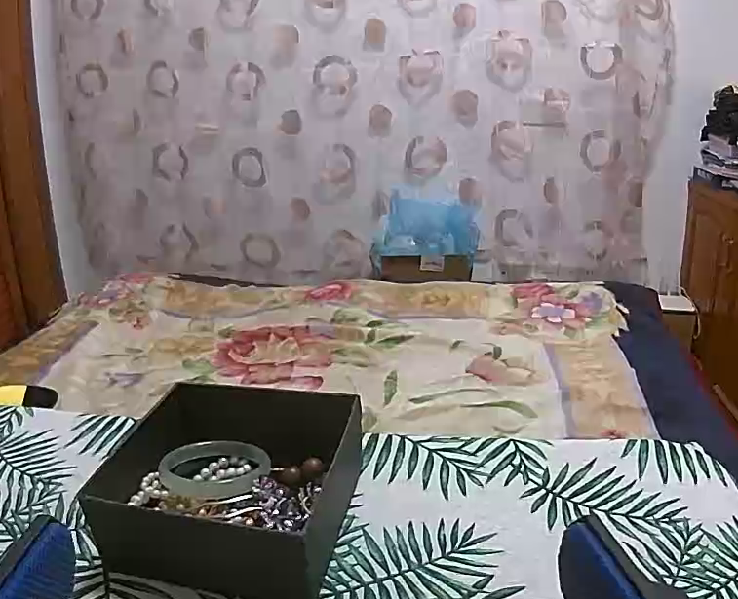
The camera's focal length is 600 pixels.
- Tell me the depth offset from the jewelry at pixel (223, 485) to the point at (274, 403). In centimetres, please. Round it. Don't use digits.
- Five centimetres.
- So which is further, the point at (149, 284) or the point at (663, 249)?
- The point at (663, 249).
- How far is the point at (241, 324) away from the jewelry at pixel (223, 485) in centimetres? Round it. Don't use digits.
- One hundred seven centimetres.
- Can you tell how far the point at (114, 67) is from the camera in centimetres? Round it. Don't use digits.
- Two hundred five centimetres.
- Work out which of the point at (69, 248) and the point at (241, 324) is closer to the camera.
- The point at (241, 324).
